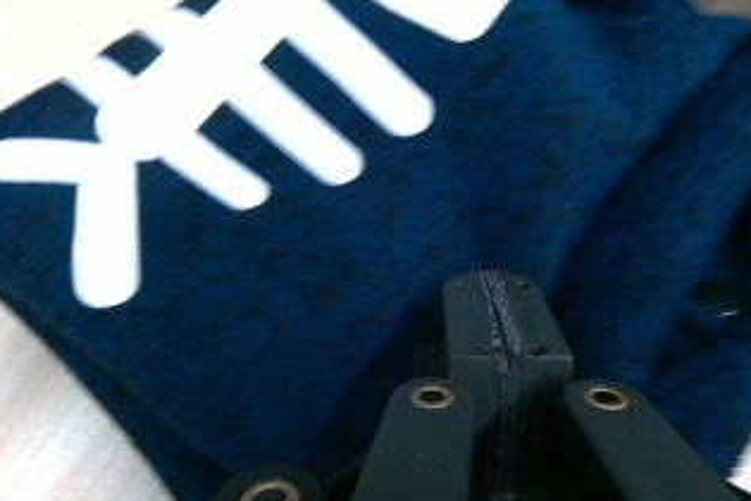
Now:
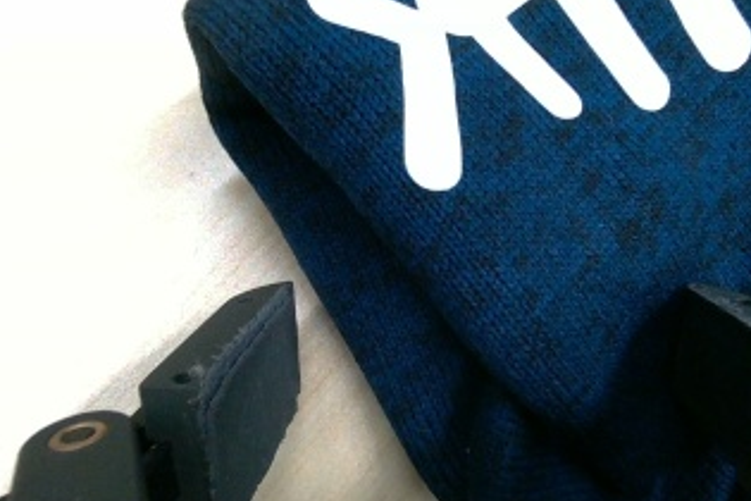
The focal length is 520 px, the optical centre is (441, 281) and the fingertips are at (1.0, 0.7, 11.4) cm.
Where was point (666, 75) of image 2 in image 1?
[358, 148]
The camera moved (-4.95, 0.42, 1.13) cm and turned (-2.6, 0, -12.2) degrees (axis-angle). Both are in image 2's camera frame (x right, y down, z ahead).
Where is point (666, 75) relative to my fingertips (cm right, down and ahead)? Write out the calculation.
Same point in image 1: (358, 148)
Lens distortion: small
Corrected for the turn = (358, 148) rotated by (2.6, 0, 12.2) degrees = (390, 108)
Disparity in x = 390 - 666 = -276 px
Pixels from centre = 390 - 441 = -51 px
Depth = (focal length * move right - pixels from centre * move ahead) / disparity = (520 * (-4.95) - (-51) * 1.13) / (-276) = (-2574 - (-57.63)) / (-276) = -2516.37 / (-276) = 9.1 cm
Right of the camera = (x - centre x) * depth / focal length = (666 - 441) * 9.1 / 520 = 3.9 cm
Down from the camera = (y - centre y) * depth / focal length = (75 - 281) * 9.1 / 520 = -3.6 cm
From the fingertips = (right, down, depth) - fingertips = (3.9, -3.6, 9.1) - (1.0, 0.7, 11.4) = (2.9, -4.3, -2.3) cm
Between the fingers? no
